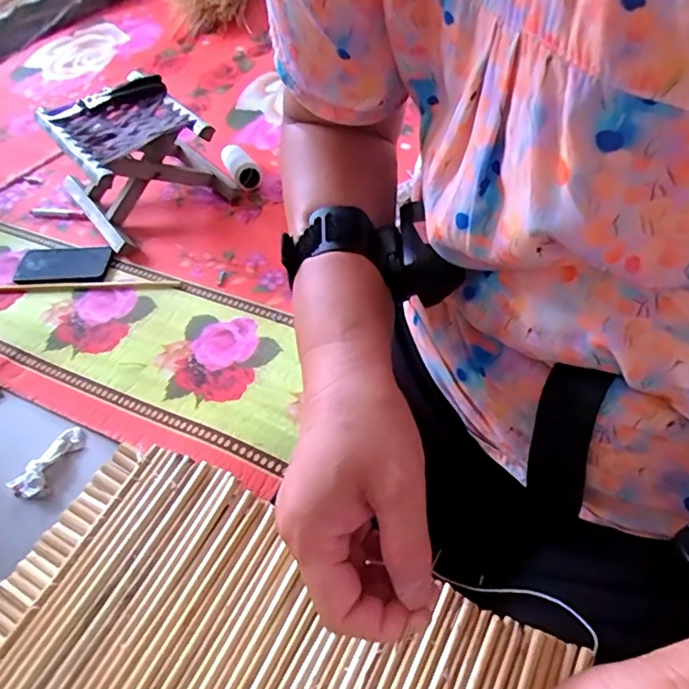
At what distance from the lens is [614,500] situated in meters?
0.31

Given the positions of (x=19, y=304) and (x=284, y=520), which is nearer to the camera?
(x=284, y=520)

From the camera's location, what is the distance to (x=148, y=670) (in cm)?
28.5

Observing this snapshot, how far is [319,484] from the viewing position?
0.23 meters

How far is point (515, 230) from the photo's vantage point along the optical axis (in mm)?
229

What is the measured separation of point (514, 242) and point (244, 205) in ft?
2.77

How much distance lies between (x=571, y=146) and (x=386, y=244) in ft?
0.46

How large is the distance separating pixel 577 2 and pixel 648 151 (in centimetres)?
5.4

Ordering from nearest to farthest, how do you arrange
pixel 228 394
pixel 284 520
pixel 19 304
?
pixel 284 520, pixel 228 394, pixel 19 304

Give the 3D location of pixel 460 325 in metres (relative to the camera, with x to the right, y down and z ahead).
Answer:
(0.074, -0.012, 0.344)

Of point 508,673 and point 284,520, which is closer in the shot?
point 284,520

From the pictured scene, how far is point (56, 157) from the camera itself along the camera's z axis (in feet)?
3.73

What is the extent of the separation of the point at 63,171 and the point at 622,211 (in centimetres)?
118.7

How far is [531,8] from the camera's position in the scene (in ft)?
0.59

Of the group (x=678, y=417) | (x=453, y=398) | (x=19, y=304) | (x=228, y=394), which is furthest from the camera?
(x=19, y=304)

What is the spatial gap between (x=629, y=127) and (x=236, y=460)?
59.7 centimetres

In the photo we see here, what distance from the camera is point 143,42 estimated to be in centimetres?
146.8

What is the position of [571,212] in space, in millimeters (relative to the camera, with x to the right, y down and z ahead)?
(85, -49, 202)

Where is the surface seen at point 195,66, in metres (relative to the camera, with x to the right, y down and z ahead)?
(-0.373, -0.696, 1.343)

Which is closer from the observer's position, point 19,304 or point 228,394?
point 228,394

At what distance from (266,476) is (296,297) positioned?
431 millimetres

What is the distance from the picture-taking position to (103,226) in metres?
0.95

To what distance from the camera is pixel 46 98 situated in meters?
1.37
